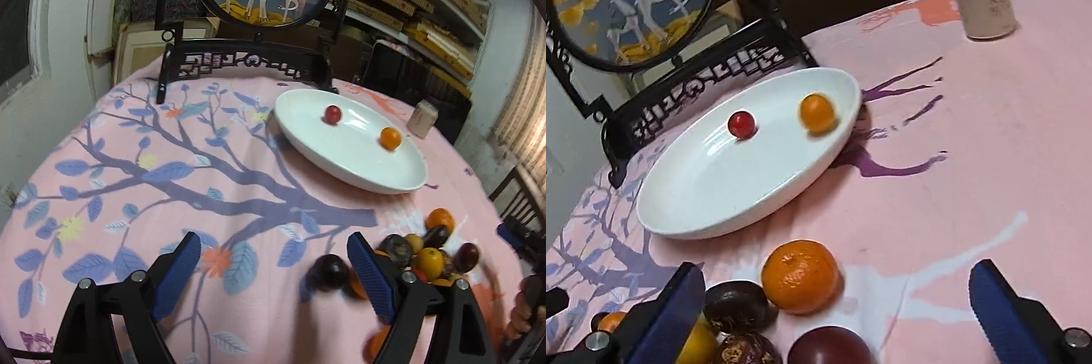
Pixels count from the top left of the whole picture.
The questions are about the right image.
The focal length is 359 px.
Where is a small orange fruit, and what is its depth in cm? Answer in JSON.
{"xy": [816, 112], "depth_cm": 32.7}
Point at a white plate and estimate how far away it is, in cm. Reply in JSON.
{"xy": [705, 207], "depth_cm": 32.5}
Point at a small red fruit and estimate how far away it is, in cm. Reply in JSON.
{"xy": [742, 123], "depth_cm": 38.9}
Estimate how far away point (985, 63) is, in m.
0.33
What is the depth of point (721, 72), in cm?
54.5
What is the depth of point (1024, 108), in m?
0.25
